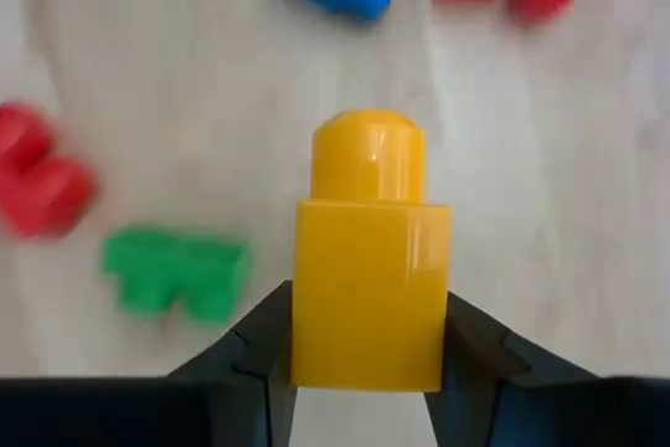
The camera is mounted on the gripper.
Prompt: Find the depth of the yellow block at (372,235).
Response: about 8.0 cm

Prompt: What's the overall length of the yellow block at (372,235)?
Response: about 5.8 cm

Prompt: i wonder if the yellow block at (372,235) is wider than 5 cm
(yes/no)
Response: no

